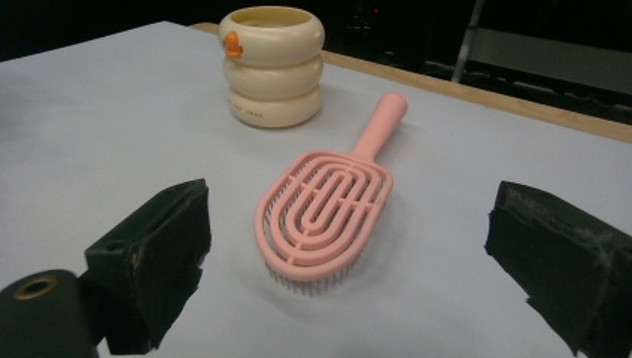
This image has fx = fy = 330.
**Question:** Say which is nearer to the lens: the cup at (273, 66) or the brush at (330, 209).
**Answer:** The brush.

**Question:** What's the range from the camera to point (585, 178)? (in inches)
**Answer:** 11.3 in.

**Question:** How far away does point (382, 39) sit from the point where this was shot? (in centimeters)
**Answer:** 206.2 cm.

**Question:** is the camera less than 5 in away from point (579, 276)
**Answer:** Yep.

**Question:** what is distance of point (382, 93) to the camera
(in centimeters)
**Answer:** 41.2 cm.

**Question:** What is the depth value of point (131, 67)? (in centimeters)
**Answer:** 45.7 cm.

